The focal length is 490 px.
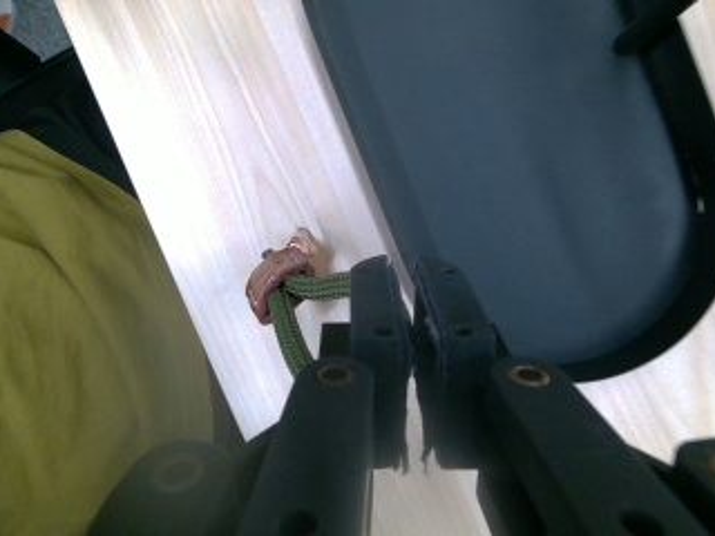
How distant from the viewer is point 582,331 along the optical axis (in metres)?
0.26

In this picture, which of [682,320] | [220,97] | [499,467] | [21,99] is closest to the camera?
[499,467]

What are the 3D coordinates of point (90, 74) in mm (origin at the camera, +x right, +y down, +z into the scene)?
(-155, -112, 280)

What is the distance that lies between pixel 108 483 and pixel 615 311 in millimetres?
349

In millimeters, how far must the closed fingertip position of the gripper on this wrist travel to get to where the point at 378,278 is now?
14

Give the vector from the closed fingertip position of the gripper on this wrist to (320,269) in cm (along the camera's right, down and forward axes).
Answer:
(-3.0, -0.8, 16.3)

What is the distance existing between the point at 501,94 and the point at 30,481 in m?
0.38

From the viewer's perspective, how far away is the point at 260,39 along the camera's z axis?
0.27 m

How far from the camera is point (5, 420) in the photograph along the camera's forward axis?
0.31 metres

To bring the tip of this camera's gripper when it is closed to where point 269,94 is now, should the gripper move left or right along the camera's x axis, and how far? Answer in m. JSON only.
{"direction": "left", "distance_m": 0.058}

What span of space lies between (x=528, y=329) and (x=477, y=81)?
0.445 ft

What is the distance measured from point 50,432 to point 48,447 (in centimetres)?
1.1

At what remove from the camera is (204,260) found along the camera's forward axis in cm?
28.1

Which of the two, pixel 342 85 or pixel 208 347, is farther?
pixel 208 347

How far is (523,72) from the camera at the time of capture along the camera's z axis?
0.25 m

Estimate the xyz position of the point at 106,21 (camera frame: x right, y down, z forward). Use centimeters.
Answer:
(-14.4, -14.2, 27.7)

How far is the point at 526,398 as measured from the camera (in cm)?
6.6

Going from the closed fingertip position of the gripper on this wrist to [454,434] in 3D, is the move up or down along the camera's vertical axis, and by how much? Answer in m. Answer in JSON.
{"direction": "down", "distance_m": 0.019}

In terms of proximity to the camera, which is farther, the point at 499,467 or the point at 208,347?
the point at 208,347

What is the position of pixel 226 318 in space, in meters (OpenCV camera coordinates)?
(-0.076, 0.029, 0.283)

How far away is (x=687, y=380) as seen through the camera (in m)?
0.26

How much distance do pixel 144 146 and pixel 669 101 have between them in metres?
0.28

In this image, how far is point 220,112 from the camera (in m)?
0.27

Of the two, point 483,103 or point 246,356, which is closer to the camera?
point 483,103

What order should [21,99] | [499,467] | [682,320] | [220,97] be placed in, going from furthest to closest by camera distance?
[21,99] > [220,97] > [682,320] > [499,467]

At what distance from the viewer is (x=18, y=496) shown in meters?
0.32

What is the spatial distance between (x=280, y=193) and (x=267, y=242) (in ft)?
0.10
